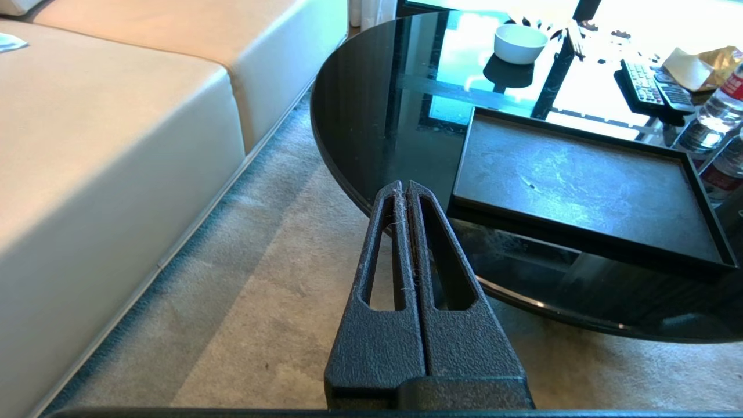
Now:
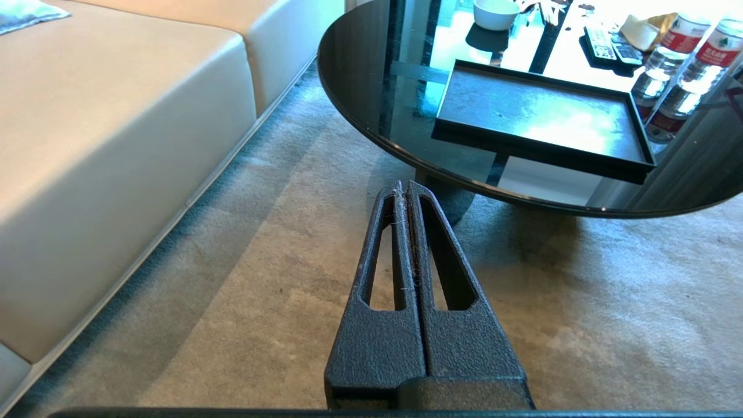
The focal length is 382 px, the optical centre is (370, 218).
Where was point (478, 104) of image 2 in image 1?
[503, 169]
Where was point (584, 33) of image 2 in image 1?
[621, 68]
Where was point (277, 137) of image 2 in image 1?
[270, 170]
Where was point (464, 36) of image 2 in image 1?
[481, 68]
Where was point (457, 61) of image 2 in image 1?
[477, 109]
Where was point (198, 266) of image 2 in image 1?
[173, 334]
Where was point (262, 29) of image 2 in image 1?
[251, 59]
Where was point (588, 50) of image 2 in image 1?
[629, 91]
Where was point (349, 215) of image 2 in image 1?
[347, 268]
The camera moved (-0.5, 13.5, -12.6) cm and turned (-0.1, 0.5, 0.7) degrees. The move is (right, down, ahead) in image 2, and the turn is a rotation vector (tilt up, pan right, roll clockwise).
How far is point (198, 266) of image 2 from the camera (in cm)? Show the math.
Same point in image 1: (173, 334)
Lens distortion: small
Without the rotation = (173, 334) rotated by (0.1, -0.5, -0.7) degrees = (170, 336)
Shift in y = 336 − 266 = 70 px
Pixels from centre = 336 − 218 = 118 px
Depth = (focal length × move down − pixels from centre × move ahead) / shift = (382 × 13.5 − 118 × (-12.6)) / 70 = (5157 − (-1486.8)) / 70 = 6643.8 / 70 = 94.9 cm
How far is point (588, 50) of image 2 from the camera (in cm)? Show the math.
Same point in image 1: (629, 91)
Lens distortion: small
Without the rotation = (629, 91) rotated by (0.1, -0.5, -0.7) degrees = (623, 88)
Shift in y = 88 − 50 = 38 px
Pixels from centre = 88 − 218 = -130 px
Depth = (focal length × move down − pixels from centre × move ahead) / shift = (382 × 13.5 − (-130) × (-12.6)) / 38 = (5157 − 1638) / 38 = 3519 / 38 = 92.6 cm
